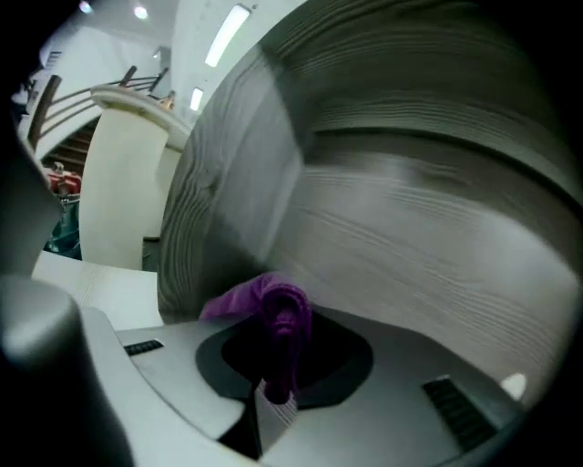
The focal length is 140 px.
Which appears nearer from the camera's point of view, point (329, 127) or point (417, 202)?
point (417, 202)

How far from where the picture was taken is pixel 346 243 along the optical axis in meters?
0.118

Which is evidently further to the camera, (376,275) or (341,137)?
(341,137)

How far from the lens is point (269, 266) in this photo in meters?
0.180

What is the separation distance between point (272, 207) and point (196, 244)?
0.334 ft

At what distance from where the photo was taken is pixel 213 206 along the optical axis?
0.430 feet

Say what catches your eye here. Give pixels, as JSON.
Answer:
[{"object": "cloth", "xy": [272, 306]}]

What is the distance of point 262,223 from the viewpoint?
6.87 inches

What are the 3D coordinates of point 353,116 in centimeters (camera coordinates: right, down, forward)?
(7.0, -13.2, 12.1)

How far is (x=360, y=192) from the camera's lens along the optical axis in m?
0.117

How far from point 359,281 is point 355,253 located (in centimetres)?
2.4

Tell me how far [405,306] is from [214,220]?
18.9 cm

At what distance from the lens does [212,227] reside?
0.448 ft

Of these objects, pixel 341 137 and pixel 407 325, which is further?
pixel 341 137

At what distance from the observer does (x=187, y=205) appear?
0.114 m

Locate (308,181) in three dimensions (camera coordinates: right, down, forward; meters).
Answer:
(0.020, -0.063, 0.162)

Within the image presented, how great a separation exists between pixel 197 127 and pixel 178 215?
0.088m

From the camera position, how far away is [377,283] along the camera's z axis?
0.308 feet
